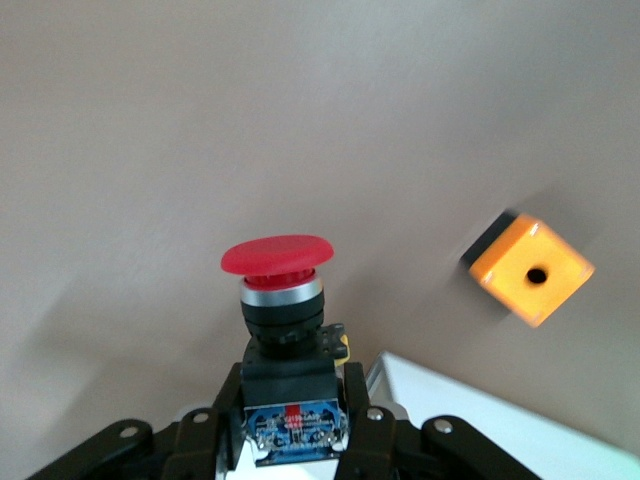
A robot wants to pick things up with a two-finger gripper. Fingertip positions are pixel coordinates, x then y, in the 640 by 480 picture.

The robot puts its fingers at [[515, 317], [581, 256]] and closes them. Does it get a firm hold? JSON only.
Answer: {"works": true}

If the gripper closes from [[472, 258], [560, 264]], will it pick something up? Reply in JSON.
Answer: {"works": false, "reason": "finger_hits_object"}

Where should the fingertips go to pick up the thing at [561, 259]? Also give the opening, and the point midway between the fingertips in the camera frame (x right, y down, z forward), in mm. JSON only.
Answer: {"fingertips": [[495, 301], [556, 233]], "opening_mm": 88, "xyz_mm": [204, 27, 386]}

